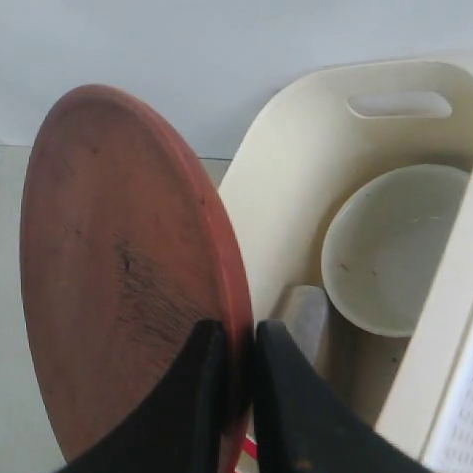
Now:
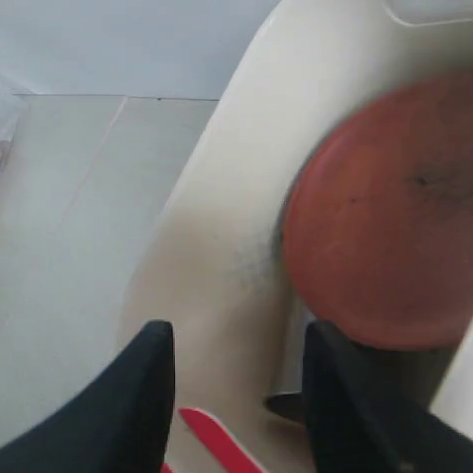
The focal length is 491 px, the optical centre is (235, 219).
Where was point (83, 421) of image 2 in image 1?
on the gripper
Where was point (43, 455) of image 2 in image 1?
on the gripper
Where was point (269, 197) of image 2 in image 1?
[262, 244]
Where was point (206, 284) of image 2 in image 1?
hidden
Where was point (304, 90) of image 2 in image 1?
[286, 161]
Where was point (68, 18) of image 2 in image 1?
[67, 89]
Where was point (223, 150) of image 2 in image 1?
[227, 209]
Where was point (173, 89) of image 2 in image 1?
hidden
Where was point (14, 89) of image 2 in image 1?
out of view
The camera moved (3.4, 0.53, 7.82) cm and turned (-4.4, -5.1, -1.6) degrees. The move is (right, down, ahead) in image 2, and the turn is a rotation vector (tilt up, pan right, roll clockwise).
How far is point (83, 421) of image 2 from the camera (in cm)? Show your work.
In image 1: it moves with the camera, so can't triangulate
Depth by eye ≈ 7.4 cm
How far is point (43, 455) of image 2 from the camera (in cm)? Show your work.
In image 1: it moves with the camera, so can't triangulate
Depth by eye ≈ 6.5 cm
